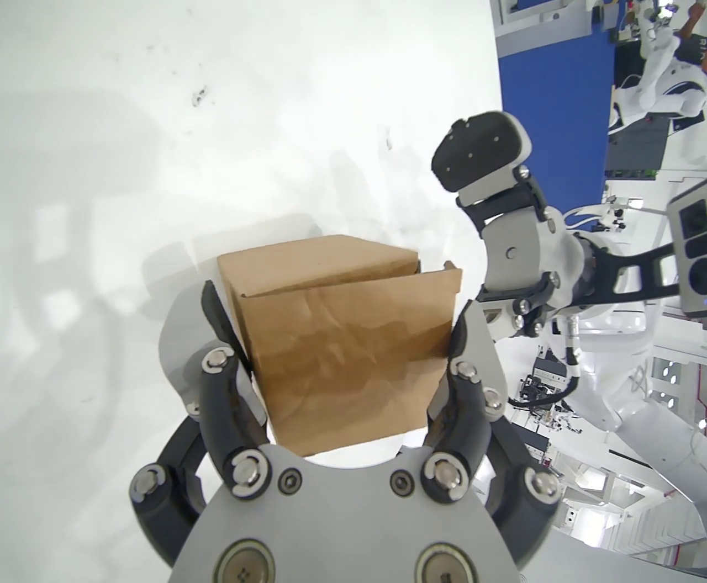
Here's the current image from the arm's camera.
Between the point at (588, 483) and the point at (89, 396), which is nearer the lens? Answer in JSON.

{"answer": "point at (89, 396)"}

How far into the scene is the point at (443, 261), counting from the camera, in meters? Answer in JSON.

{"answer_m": 0.358}

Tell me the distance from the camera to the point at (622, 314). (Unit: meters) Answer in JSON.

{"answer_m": 0.231}

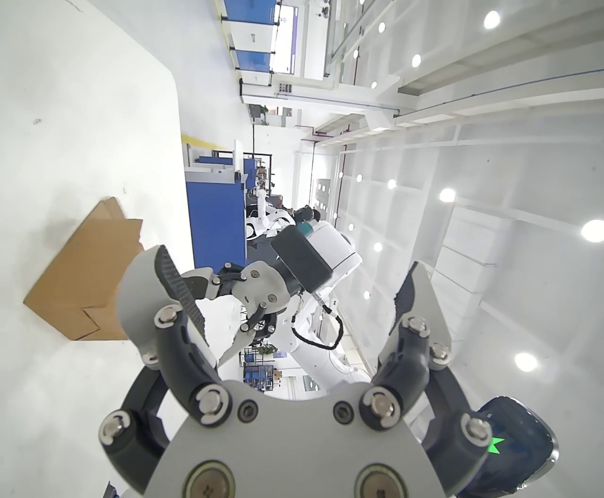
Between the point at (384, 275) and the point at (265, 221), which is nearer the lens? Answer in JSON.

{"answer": "point at (265, 221)"}

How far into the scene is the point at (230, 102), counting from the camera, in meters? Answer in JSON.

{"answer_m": 5.208}

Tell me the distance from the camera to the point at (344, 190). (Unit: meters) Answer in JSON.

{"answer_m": 7.035}

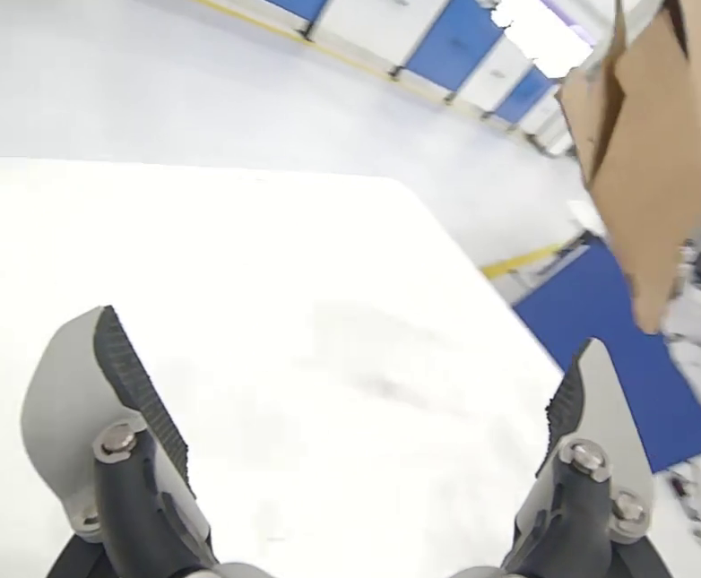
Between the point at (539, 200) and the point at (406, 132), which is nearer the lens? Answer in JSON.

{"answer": "point at (406, 132)"}

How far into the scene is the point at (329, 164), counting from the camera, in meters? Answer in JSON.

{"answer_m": 2.458}

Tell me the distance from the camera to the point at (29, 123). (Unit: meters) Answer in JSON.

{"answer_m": 1.347}

